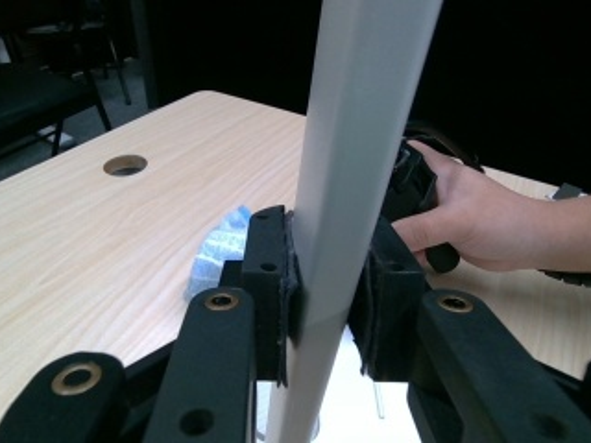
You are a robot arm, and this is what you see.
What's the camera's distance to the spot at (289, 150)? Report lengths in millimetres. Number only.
512

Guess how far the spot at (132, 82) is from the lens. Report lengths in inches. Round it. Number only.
85

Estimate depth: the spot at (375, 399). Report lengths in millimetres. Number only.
258

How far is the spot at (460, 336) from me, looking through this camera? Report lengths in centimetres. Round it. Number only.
6

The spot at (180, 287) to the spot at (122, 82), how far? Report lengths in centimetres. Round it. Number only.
201

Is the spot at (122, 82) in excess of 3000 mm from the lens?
Nope

